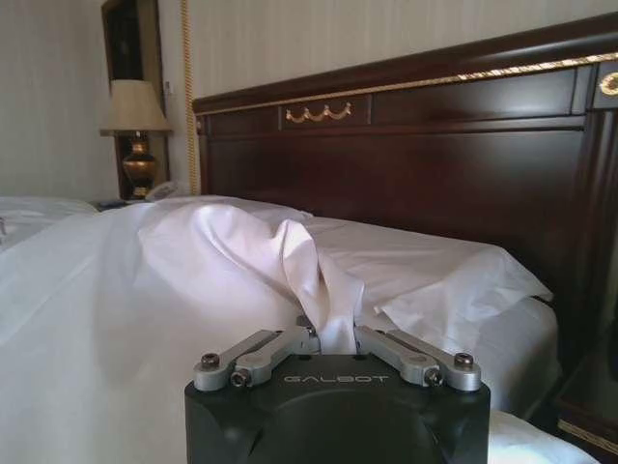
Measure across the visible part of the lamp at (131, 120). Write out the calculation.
Physical span: about 59.6 cm
Opposite edges: (113, 80), (155, 173)
Apparent span = sqrt((155 - 113)^2 + (173 - 80)^2) = 102 px
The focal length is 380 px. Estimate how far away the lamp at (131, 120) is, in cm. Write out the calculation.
Distance from the camera = focal length * physical span / apparent span = 380 * 59.6 / 102 = 222.0 cm
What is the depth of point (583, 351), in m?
0.906
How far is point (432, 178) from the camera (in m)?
1.146
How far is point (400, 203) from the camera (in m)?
1.243
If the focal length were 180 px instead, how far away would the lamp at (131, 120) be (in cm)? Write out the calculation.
Distance from the camera = focal length * physical span / apparent span = 180 * 59.6 / 102 = 105.2 cm
